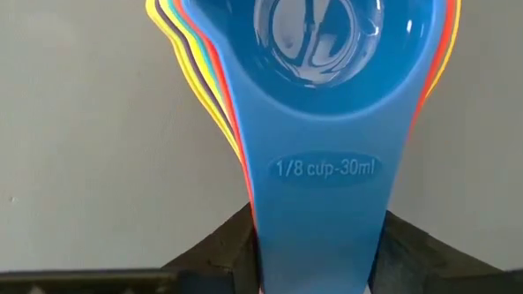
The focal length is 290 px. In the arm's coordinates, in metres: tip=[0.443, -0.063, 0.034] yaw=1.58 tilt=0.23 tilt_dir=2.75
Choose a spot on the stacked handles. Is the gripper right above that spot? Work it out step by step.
Stacked handles: pixel (322, 219)
Going straight down, the gripper lands at: (311, 211)
Gap right in the picture ~ -0.001 m
Gap up in the picture ~ 0.005 m (as if seen from straight overhead; perspective puts the point's pixel below the landing spot)
Picture right, in the arm's axes = (cos(yaw), sin(yaw)) = (cos(1.58), sin(1.58)) = (-0.009, 1.000)
Picture up, in the arm's axes = (-sin(yaw), cos(yaw)) = (-1.000, -0.009)
Move = gap right * picture right + gap up * picture up = -0.001 * (-0.009, 1.000) + 0.005 * (-1.000, -0.009) = (-0.005, -0.001) m
New position = tip + move = (0.443, -0.063) + (-0.005, -0.001) = (0.438, -0.064) m
Distance to move = sqrt((-0.005)**2 + (-0.001)**2) = 0.005 m
Lined up (within 0.02 m)? 0.005 < 0.02, so yes
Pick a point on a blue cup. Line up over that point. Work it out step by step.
Blue cup: pixel (322, 34)
Going straight down, the gripper lands at: (311, 211)
Gap right in the picture ~ -0.002 m
Gap up in the picture ~ 0.058 m
Picture right, in the arm's axes = (cos(yaw), sin(yaw)) = (cos(1.58), sin(1.58)) = (-0.009, 1.000)
Picture up, in the arm's axes = (-sin(yaw), cos(yaw)) = (-1.000, -0.009)
Move = gap right * picture right + gap up * picture up = -0.002 * (-0.009, 1.000) + 0.058 * (-1.000, -0.009) = (-0.058, -0.003) m
New position = tip + move = (0.443, -0.063) + (-0.058, -0.003) = (0.385, -0.066) m
Distance to move = sqrt((-0.058)**2 + (-0.003)**2) = 0.058 m
Lined up to begin with (within 0.02 m)? 0.058 >= 0.02, so no
